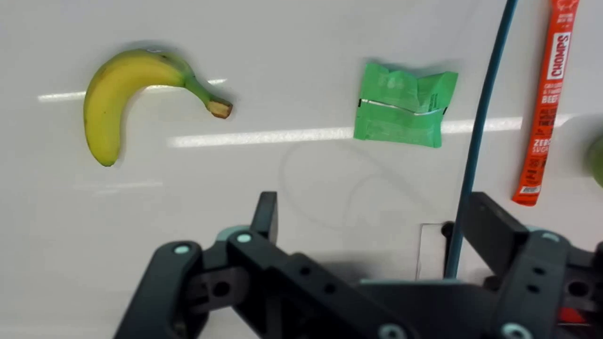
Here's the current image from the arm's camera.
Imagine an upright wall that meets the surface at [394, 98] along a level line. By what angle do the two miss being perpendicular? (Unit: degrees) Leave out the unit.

15

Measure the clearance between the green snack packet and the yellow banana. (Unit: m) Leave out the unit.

0.15

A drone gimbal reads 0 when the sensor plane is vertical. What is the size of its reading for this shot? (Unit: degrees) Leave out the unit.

67

